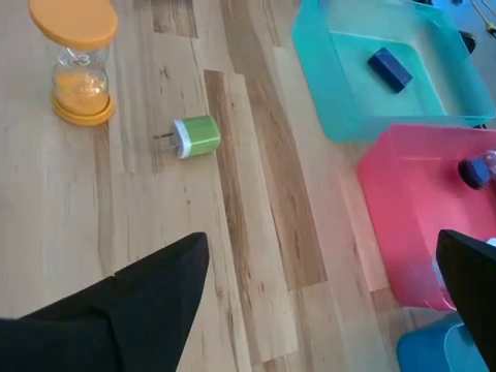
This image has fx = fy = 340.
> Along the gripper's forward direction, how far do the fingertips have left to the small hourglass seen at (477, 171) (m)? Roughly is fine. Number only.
0.33
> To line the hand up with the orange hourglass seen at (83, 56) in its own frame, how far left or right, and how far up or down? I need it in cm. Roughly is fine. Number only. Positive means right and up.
[-15, 6]
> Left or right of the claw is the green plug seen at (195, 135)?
left
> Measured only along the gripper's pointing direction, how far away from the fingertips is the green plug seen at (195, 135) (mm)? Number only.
183
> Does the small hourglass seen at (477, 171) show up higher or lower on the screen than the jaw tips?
higher
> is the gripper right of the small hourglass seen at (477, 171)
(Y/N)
N
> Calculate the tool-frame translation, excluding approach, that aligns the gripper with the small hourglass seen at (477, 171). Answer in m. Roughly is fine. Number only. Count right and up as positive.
[0.23, -0.08]
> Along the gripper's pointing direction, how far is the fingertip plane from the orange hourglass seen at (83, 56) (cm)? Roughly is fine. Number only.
13
